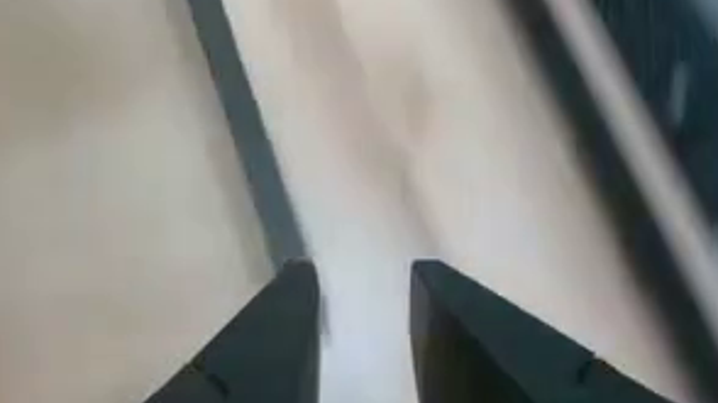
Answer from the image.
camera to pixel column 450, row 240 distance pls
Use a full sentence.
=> Looking through the camera, pixel column 450, row 240 is about 387 millimeters away.
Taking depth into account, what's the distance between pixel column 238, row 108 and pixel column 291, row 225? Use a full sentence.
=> The direct distance between pixel column 238, row 108 and pixel column 291, row 225 works out to 63 millimeters.
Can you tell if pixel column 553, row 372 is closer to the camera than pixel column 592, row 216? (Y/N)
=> Y.
